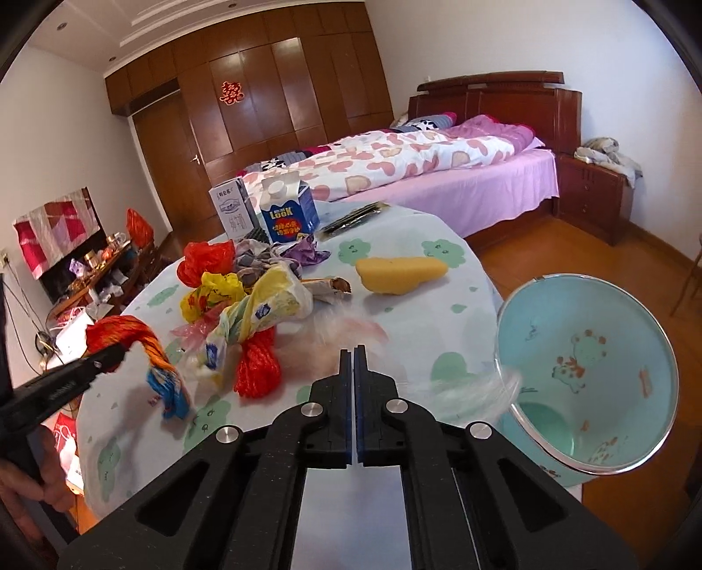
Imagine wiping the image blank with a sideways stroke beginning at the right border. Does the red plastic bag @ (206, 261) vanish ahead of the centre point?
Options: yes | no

no

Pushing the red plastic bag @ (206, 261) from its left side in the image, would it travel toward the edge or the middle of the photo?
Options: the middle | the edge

the middle

